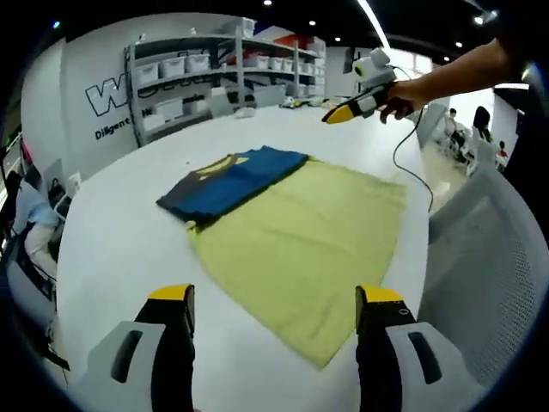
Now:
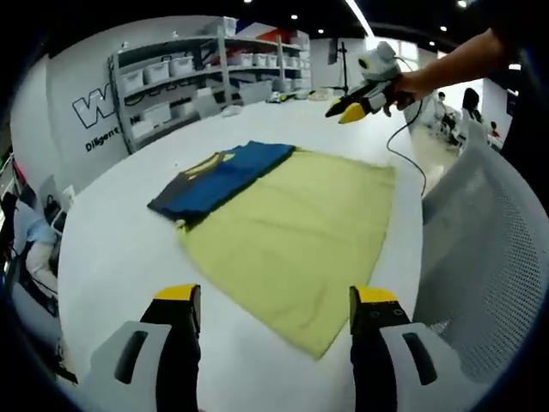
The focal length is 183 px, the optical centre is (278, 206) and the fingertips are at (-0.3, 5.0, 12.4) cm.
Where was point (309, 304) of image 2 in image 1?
[316, 314]
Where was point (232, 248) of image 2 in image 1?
[243, 254]
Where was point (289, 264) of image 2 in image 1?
[299, 274]
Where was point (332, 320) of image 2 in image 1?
[339, 330]
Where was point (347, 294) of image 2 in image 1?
[353, 295]
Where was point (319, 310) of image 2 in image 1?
[326, 321]
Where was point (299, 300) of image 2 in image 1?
[305, 310]
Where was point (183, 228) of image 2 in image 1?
[193, 229]
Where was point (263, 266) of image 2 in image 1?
[272, 274]
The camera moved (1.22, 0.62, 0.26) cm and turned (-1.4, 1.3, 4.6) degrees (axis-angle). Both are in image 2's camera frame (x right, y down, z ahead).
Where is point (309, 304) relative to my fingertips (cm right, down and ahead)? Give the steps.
In image 1: (316, 314)
Lens distortion: too large to triangulate
Depth by eye ~ 15.7 cm
Right of the camera ~ 3.0 cm
Down from the camera ~ 9.5 cm
From the fingertips = (right, down, depth) - fingertips = (3.0, 9.5, 15.7) - (-0.3, 5.0, 12.4) = (3.3, 4.5, 3.3) cm
If I closed now, would that point be between the fingertips? no
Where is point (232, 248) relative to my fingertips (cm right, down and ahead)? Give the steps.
In image 1: (243, 254)
Lens distortion: small
Without the rotation = (243, 254) rotated by (1.4, -1.3, -4.6) degrees = (243, 252)
Parallax in x = 243 - 232 = 11 px
Pixels from centre = 243 - 278 = -35 px
Depth = (focal length * move right - pixels from centre * move ahead) / parallax = (183 * 1.22 - (-35) * 0.26) / 11 = (223.26 - (-9.1)) / 11 = 232.36 / 11 = 21.1 cm
Right of the camera ~ -5.6 cm
Down from the camera ~ 5.0 cm
From the fingertips = (right, down, depth) - fingertips = (-5.6, 5.0, 21.1) - (-0.3, 5.0, 12.4) = (-5.3, 0.0, 8.7) cm
If I closed now, would that point be between the fingertips? no
